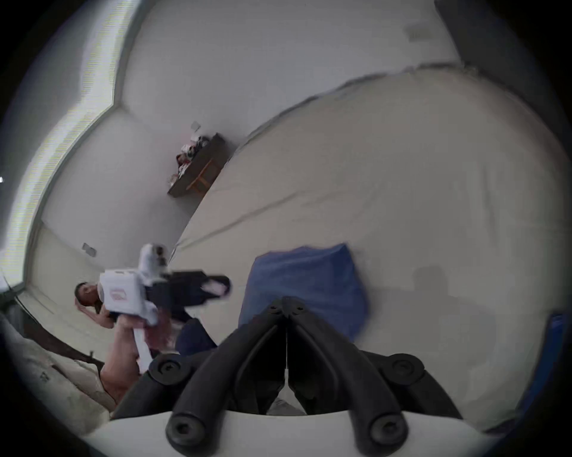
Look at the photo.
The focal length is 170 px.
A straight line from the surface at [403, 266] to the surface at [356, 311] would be 96 millimeters long.
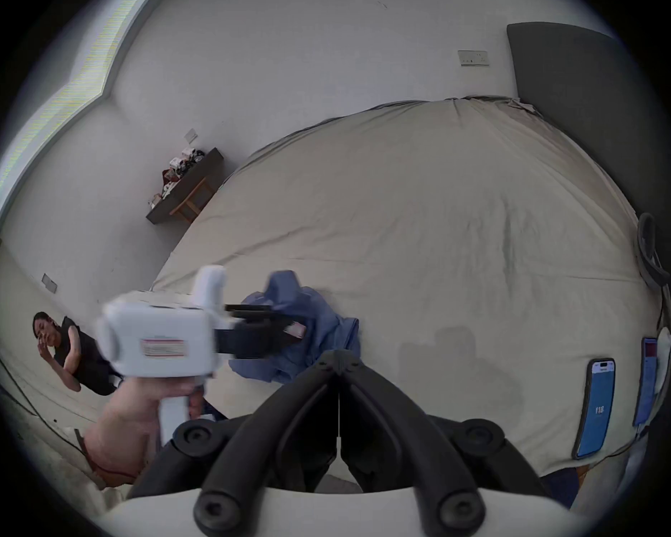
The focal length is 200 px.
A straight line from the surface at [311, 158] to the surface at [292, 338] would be 786 millimeters long.
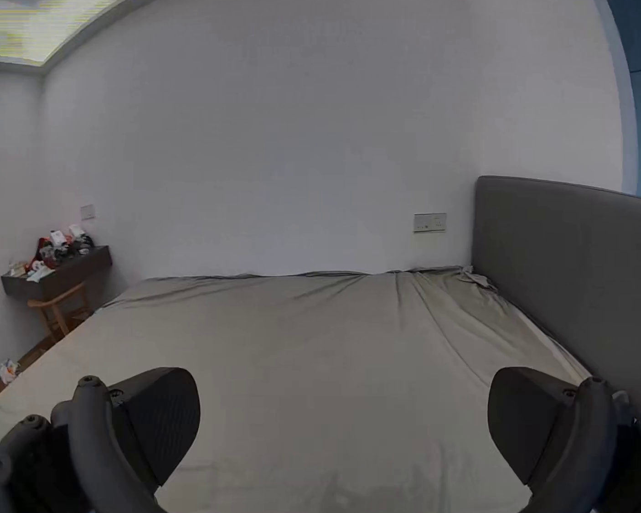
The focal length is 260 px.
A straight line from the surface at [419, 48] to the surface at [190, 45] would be 1220 millimeters long.
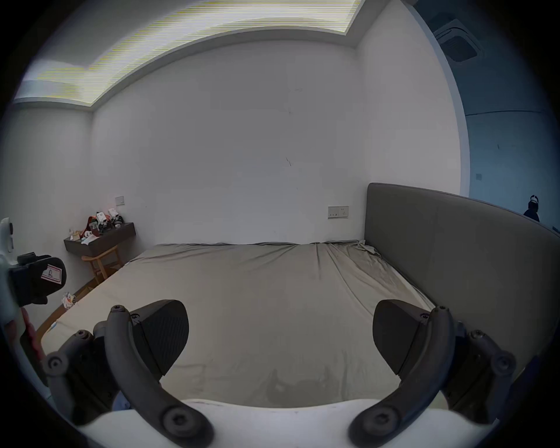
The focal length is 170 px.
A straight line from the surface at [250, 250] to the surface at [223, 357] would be 870 millimeters long.
